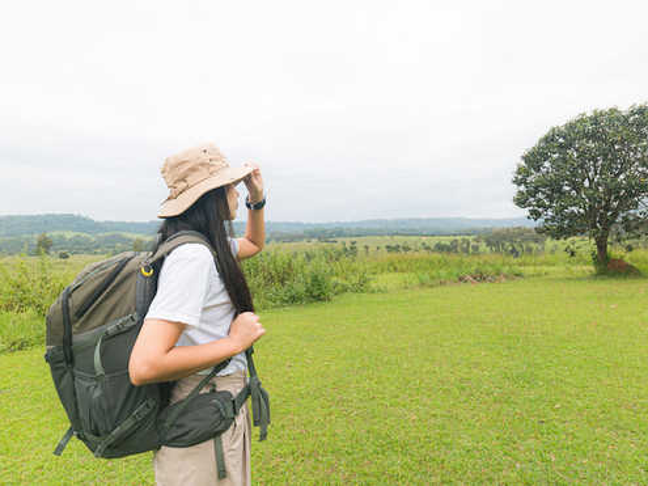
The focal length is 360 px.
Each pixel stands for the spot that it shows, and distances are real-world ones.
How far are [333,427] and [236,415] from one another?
2544 millimetres

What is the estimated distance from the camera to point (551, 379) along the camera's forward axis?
467 centimetres

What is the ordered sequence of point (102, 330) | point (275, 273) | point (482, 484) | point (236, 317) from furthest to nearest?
point (275, 273) > point (482, 484) > point (236, 317) > point (102, 330)

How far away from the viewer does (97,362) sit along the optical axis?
122 centimetres

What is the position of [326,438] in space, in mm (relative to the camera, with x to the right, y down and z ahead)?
(13, 1892, 3477)

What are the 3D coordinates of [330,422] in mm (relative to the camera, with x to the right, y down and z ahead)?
(55, 1878, 3755)

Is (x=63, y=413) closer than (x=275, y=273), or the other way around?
(x=63, y=413)

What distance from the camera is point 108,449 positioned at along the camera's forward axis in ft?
4.24

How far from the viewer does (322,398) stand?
4292 mm

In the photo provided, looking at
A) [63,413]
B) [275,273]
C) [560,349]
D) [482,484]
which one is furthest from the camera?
[275,273]

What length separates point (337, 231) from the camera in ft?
261

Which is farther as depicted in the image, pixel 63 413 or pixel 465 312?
pixel 465 312

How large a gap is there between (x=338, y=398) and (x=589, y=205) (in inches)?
492

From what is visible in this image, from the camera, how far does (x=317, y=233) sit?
69.3 m

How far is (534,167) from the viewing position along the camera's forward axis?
1384 centimetres

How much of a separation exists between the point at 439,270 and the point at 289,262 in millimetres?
6653

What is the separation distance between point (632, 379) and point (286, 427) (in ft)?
13.9

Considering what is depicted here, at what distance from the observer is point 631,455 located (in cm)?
312

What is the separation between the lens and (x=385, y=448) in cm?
332

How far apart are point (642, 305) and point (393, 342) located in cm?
618

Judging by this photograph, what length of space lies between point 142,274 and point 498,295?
11.0 meters

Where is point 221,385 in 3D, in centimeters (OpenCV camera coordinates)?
(-43, 59, 147)

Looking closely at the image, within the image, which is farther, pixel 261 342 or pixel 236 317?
pixel 261 342
